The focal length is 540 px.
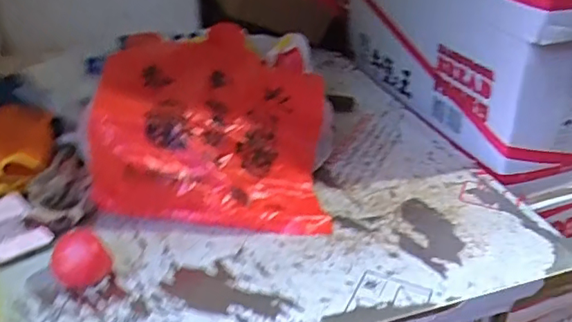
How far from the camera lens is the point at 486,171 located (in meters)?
0.769

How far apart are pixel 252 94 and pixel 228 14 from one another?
16.15 inches

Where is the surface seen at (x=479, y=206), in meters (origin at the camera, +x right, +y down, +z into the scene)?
(0.264, 0.062, 0.723)

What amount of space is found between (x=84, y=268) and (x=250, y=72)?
0.342 m

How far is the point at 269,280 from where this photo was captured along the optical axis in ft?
2.095

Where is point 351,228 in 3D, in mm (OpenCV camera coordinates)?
(87, 89, 706)

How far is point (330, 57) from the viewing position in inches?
36.32

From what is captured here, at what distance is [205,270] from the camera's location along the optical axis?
0.654 metres

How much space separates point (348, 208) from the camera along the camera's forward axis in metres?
0.734

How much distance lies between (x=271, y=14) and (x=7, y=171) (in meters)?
0.542

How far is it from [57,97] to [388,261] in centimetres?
53.3

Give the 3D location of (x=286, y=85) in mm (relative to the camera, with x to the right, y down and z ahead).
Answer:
(0, -109, 773)

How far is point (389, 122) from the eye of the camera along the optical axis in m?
0.844

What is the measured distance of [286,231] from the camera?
70.2 centimetres

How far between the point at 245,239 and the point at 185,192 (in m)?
0.098

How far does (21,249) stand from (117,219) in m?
0.115

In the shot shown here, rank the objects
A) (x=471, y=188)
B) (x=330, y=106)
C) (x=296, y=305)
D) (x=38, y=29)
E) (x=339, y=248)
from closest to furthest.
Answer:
(x=296, y=305) < (x=339, y=248) < (x=471, y=188) < (x=330, y=106) < (x=38, y=29)

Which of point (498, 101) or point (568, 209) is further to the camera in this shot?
point (568, 209)

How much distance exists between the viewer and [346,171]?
79.3 centimetres

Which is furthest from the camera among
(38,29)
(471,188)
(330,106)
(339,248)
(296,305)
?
(38,29)

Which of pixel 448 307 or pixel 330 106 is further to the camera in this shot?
pixel 330 106

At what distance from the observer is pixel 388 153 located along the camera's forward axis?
801mm

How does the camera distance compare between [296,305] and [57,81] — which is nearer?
[296,305]
